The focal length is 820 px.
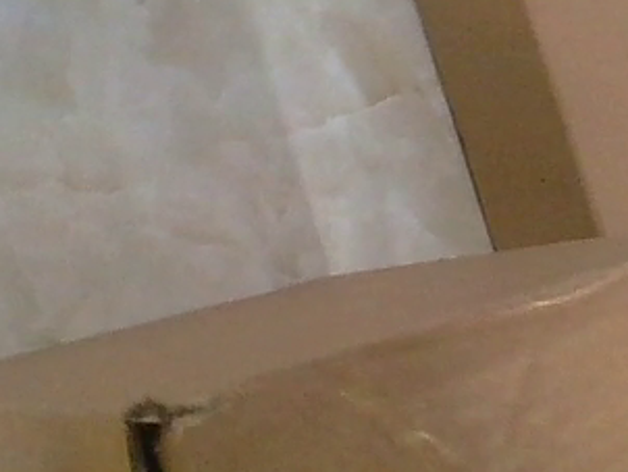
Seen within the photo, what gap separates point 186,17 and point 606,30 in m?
0.167

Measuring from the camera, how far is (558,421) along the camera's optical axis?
11.7 cm

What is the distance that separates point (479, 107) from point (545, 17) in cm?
4.3

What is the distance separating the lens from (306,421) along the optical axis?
0.288 feet

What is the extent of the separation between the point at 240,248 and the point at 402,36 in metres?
0.117

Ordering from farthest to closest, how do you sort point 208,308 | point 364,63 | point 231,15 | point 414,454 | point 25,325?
1. point 364,63
2. point 231,15
3. point 208,308
4. point 25,325
5. point 414,454

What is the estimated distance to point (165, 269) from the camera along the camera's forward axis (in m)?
0.247

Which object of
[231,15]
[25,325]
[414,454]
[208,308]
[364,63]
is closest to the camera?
[414,454]

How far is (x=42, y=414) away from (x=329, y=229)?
19.6 centimetres

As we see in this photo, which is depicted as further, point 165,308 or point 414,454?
point 165,308

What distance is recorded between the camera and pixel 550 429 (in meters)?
0.115

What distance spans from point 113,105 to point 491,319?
166mm

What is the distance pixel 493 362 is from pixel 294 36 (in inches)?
8.03

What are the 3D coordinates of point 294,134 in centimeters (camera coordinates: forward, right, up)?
(28.5, -0.7, 3.5)

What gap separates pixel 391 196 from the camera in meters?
0.310

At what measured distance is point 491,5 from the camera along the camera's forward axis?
30.4 centimetres

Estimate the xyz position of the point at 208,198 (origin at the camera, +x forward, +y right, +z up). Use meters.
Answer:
(0.260, -0.033, 0.012)

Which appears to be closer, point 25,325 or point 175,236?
point 25,325

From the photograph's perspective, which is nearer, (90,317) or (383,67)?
(90,317)

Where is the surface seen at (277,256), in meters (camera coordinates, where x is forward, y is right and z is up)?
(0.274, -0.012, -0.007)

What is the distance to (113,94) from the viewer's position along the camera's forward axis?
0.801 ft

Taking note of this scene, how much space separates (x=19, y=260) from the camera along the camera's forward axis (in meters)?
0.221

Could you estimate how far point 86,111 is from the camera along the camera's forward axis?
0.781ft
